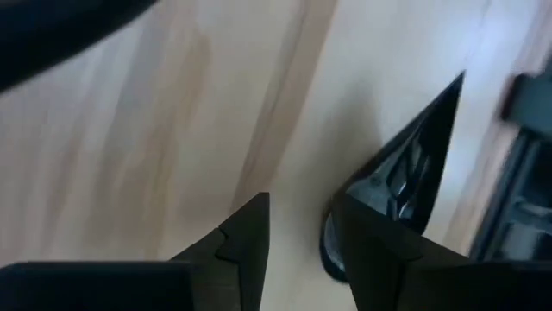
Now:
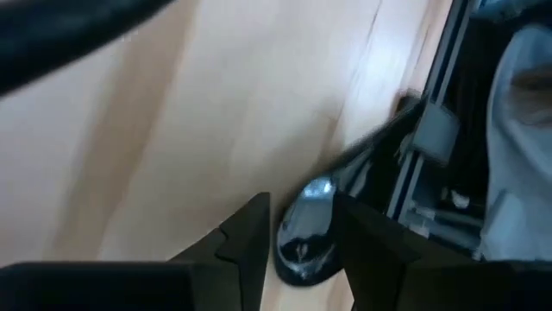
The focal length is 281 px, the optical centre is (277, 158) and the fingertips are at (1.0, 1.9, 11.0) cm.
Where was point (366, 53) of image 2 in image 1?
[478, 39]
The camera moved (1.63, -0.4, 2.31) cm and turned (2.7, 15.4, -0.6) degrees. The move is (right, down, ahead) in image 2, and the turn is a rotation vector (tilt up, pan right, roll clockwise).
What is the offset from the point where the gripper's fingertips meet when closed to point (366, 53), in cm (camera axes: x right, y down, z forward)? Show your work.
In image 1: (478, 39)
Lens distortion: too large to triangulate
Estimated depth: about 13.8 cm
Right of the camera = (x - centre x) * depth / focal length = (366 - 277) * 13.8 / 281 = 4.4 cm
Down from the camera = (y - centre y) * depth / focal length = (53 - 158) * 13.8 / 281 = -5.2 cm
Offset = (right, down, depth) - fingertips = (4.4, -5.2, 13.8) - (1.0, 1.9, 11.0) = (3.4, -7.1, 2.8) cm
Would the fingertips close on that exact spot? no
